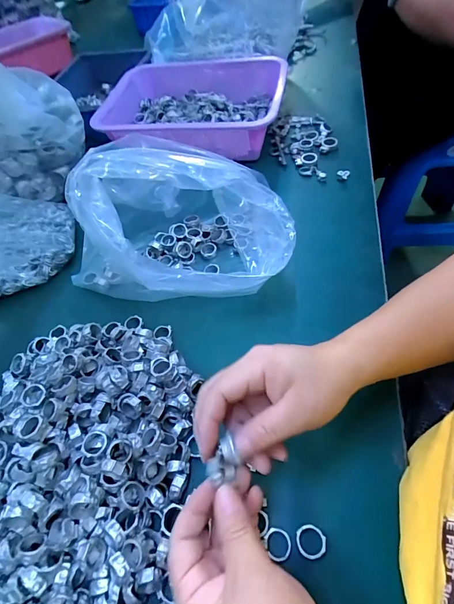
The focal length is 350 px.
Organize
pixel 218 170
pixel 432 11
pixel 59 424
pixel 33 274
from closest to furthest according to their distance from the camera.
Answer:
pixel 59 424 → pixel 218 170 → pixel 33 274 → pixel 432 11

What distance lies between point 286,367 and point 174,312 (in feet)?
0.668

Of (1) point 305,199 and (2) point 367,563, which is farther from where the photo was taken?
(1) point 305,199

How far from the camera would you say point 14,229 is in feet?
1.614

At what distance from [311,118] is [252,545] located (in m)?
0.625

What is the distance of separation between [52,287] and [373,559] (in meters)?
0.468

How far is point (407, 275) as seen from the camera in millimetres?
1159

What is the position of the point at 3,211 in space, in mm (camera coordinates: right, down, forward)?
(-313, -126, 487)

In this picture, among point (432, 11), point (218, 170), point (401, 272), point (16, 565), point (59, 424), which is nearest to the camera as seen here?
point (16, 565)

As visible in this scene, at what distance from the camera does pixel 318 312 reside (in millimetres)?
417

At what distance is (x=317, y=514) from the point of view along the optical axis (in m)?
0.283

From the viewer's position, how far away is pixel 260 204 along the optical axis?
394 millimetres

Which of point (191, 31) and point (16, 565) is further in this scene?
point (191, 31)

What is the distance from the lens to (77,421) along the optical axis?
325 mm

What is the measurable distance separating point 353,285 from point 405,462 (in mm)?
203

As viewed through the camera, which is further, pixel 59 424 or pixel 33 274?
pixel 33 274

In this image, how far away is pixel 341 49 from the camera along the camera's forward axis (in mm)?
686

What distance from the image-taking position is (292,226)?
0.385 metres

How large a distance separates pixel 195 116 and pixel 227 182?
31.1 centimetres

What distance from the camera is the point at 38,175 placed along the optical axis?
1.662 feet

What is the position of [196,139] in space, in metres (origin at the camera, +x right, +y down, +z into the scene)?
(-0.047, -0.254, 0.542)

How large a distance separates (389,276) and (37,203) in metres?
1.063

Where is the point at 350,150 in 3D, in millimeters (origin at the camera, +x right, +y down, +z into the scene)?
(203, -249, 570)
